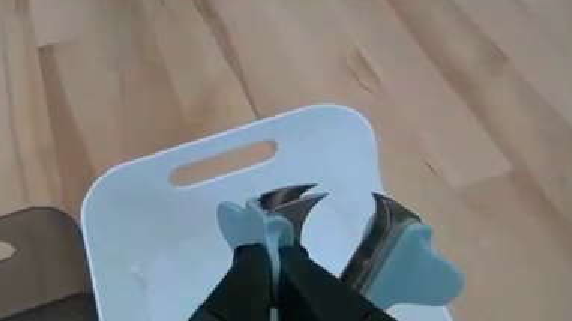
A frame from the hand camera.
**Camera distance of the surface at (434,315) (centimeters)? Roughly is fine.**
21

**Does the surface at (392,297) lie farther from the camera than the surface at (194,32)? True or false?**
False

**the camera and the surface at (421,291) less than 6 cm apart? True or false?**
False

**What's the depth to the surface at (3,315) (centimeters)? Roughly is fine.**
25

